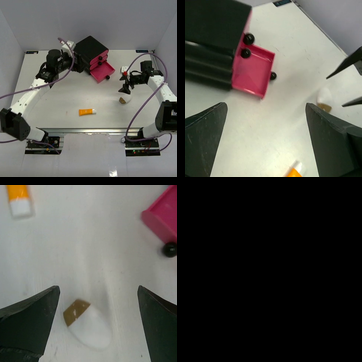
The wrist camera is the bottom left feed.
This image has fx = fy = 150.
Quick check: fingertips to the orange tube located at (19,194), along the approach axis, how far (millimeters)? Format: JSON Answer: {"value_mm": 186}
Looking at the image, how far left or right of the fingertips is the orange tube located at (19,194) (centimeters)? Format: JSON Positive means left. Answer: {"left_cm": 14.3}
